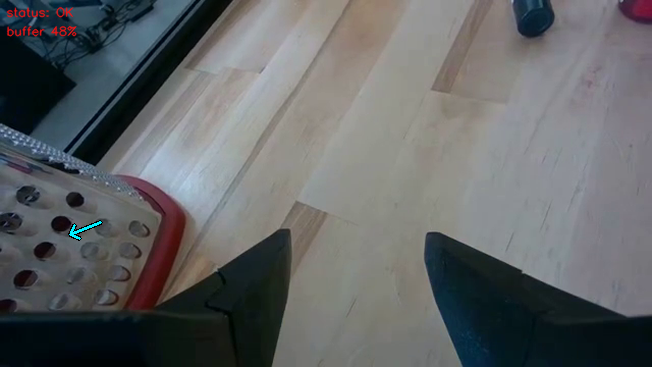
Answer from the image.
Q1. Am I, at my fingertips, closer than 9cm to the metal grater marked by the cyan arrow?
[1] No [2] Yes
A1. 1

